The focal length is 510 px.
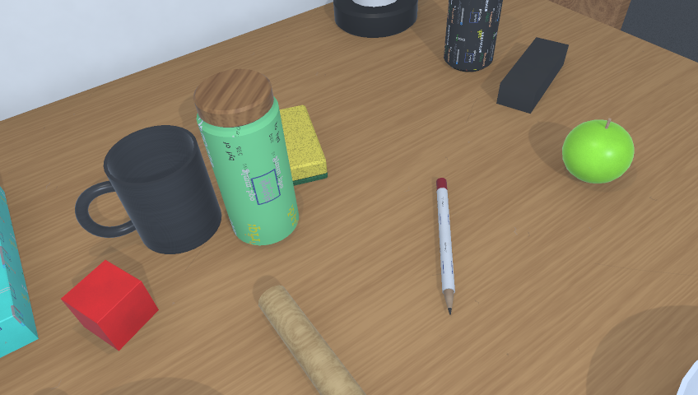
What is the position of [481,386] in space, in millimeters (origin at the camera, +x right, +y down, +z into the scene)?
(94, 133, 356)

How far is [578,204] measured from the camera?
470mm

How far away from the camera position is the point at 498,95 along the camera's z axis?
1.895 feet

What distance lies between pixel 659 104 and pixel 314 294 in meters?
0.446

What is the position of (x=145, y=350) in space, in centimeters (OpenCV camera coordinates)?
(-15.7, 11.8, 38.9)

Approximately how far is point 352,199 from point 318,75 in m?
0.227

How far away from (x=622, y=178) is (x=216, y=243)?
392 millimetres

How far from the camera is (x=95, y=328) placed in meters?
0.379

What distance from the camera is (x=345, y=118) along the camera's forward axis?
58.1cm

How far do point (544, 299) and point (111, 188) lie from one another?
1.185ft

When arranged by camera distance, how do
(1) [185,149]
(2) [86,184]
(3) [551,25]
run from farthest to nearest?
(3) [551,25] → (2) [86,184] → (1) [185,149]

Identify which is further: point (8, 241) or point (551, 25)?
point (551, 25)

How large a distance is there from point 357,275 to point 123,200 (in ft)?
0.668

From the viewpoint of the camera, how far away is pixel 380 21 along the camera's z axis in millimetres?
686

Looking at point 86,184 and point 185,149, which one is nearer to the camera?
point 185,149

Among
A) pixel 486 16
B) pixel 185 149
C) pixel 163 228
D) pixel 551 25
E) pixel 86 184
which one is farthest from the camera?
pixel 551 25

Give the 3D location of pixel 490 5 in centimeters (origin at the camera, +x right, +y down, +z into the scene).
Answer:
(15.9, -21.6, 56.8)

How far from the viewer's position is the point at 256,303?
0.414m

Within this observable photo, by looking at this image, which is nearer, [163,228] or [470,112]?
[163,228]

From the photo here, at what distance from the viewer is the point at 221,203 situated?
49.6cm

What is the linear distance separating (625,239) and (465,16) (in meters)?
0.301

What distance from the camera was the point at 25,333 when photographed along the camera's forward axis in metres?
0.391

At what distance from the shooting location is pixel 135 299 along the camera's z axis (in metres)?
0.386
